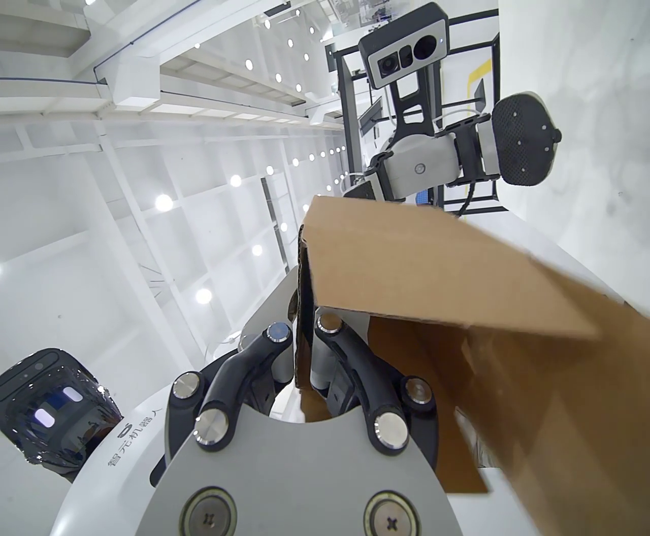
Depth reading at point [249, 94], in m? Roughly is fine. 4.8 m
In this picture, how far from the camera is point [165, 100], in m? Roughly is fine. 3.2 m
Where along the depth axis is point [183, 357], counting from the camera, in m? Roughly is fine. 3.5 m
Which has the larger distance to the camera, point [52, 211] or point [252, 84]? point [252, 84]
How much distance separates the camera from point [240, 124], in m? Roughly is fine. 4.8 m
